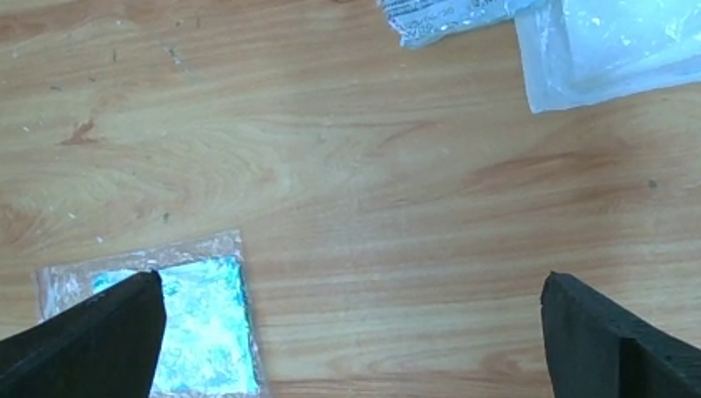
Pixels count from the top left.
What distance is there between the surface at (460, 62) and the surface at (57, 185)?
22.8 centimeters
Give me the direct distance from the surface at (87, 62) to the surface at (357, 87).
15.0 centimeters
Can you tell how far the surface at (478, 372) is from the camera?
32.5 centimeters
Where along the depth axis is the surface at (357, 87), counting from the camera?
33.0 centimeters
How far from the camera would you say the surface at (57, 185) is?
39.3 centimeters
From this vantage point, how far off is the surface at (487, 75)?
31.0 centimeters
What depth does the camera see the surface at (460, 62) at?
31.4 centimeters
